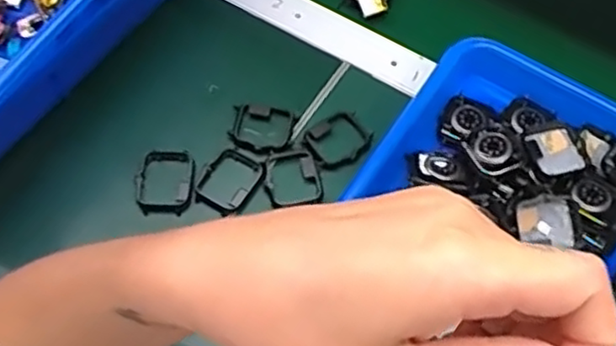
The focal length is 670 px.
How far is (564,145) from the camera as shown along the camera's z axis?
448 millimetres

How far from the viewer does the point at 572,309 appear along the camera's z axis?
189 mm

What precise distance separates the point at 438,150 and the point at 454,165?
0.054ft

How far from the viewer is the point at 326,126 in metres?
0.494

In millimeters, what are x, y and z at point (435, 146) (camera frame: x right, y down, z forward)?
(89, -18, 463)

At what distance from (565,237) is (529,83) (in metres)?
0.124

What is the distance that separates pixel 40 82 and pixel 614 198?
0.383 m

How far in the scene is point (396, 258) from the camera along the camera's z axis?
0.627 ft

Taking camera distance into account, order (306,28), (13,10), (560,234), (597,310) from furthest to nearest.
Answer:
(306,28)
(13,10)
(560,234)
(597,310)

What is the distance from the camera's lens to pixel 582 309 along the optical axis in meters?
0.191

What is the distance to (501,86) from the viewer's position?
48.7cm

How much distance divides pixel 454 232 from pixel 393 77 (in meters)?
0.342

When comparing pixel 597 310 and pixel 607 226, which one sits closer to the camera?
pixel 597 310

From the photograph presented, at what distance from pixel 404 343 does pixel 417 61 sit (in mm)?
364

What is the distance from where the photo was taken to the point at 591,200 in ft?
1.394

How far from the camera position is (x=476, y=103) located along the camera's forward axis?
18.71 inches

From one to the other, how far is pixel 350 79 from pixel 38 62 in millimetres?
226

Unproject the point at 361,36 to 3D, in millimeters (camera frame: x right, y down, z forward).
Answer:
(46, -117, 567)

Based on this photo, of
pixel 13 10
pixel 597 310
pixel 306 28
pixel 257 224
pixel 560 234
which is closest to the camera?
pixel 597 310

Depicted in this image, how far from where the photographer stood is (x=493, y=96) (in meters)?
0.485

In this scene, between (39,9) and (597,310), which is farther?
(39,9)

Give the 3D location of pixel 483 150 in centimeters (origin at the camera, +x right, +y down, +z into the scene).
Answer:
(11.8, -1.5, 44.6)

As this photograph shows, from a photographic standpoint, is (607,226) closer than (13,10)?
Yes
